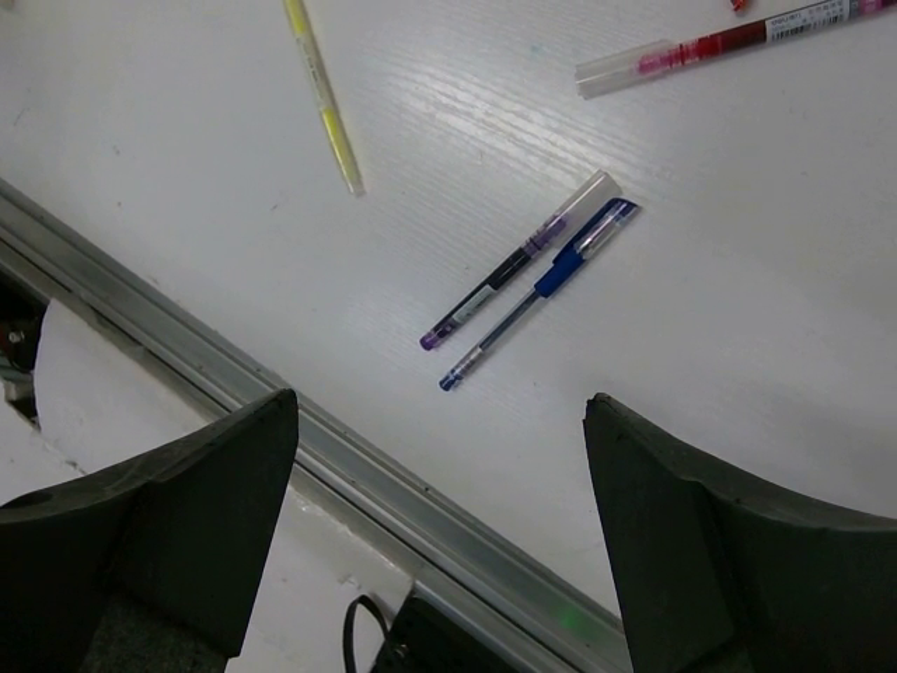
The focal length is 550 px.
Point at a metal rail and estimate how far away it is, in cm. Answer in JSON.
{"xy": [524, 610], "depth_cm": 34.0}
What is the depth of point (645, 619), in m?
0.100
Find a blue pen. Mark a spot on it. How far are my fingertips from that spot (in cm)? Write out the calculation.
Where the fingertips would meet: at (439, 403), depth ≈ 14.9 cm
Blue pen: at (614, 216), depth ≈ 27.3 cm
Forward = object depth − fingertip depth = 27.3 − 14.9 = 12.4 cm
Right of the fingertips ≈ 8.2 cm
Down from the fingertips ≈ -7.7 cm
Total distance = √(forward² + right² + down²) = √(12.4² + 8.2² + (-7.7)²) = 16.7 cm
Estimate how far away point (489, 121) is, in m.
0.297
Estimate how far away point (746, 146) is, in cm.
24.8
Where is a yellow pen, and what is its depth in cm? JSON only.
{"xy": [318, 76], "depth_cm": 33.2}
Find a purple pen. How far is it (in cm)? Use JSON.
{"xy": [599, 188], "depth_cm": 27.5}
